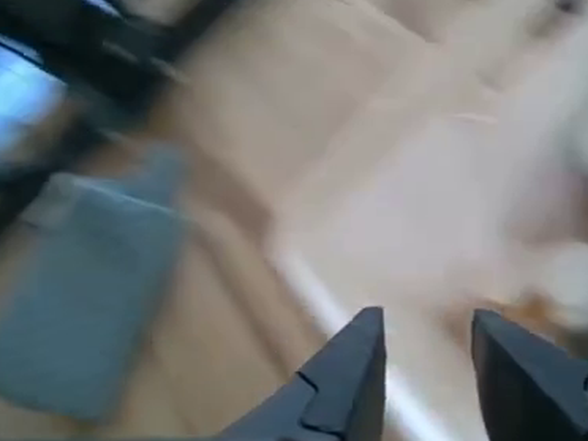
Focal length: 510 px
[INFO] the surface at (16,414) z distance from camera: 583 millimeters
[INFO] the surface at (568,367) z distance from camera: 70 millimeters
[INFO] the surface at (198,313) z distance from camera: 511 millimeters
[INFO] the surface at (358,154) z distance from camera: 482 millimeters
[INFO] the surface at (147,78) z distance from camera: 663 millimeters
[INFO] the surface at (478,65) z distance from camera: 450 millimeters
